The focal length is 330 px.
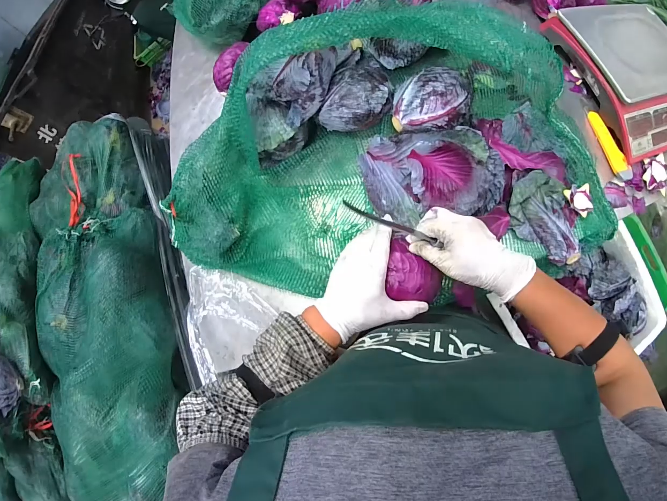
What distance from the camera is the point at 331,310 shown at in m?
0.374

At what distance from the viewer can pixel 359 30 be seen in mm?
323

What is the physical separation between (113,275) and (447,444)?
58.2cm

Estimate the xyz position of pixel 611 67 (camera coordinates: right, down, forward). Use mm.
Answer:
(434, -304, 324)

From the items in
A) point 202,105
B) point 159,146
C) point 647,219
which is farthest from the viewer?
point 647,219

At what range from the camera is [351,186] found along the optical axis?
534 mm

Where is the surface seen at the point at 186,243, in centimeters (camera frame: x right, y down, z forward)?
(-24.7, -1.0, 50.9)

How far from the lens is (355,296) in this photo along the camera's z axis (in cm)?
36.8

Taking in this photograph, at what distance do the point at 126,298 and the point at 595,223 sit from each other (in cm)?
81.9

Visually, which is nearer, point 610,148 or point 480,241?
point 480,241

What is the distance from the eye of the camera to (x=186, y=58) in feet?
2.366

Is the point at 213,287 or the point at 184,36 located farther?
the point at 184,36

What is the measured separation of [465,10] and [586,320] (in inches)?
17.10

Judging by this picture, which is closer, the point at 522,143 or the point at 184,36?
the point at 522,143

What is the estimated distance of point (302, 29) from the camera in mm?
353

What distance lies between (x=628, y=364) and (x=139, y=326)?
2.301 ft

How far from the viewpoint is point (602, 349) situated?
239 millimetres

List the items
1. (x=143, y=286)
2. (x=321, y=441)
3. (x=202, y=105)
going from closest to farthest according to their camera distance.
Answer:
(x=321, y=441) → (x=143, y=286) → (x=202, y=105)

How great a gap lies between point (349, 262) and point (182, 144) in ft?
1.689

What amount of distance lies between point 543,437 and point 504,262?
0.209 m

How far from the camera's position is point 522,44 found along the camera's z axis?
35.9 centimetres

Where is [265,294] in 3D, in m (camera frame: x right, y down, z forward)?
(-0.115, 0.072, 0.542)

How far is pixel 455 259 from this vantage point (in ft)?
1.083
